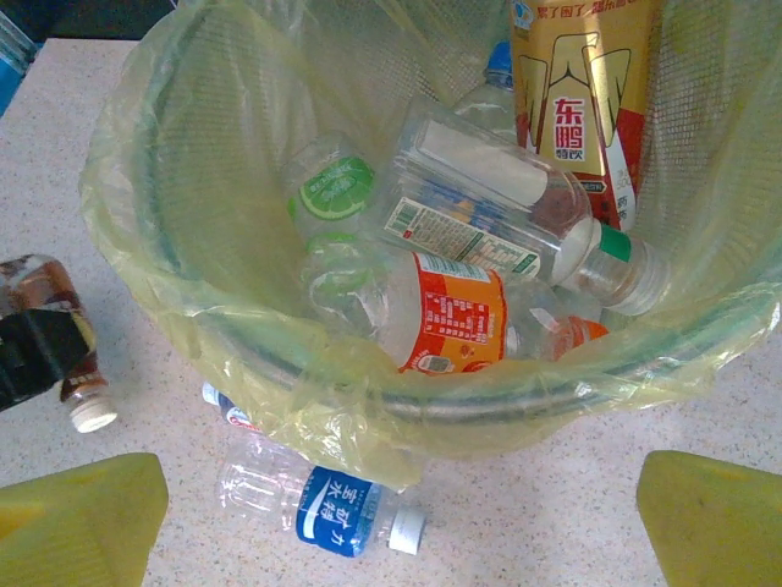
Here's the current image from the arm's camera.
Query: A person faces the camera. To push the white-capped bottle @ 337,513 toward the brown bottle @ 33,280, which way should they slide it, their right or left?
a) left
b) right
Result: b) right
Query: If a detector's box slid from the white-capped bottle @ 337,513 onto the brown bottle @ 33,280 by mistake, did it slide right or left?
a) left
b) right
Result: a) left
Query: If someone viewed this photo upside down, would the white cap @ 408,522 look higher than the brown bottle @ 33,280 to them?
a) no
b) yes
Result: b) yes
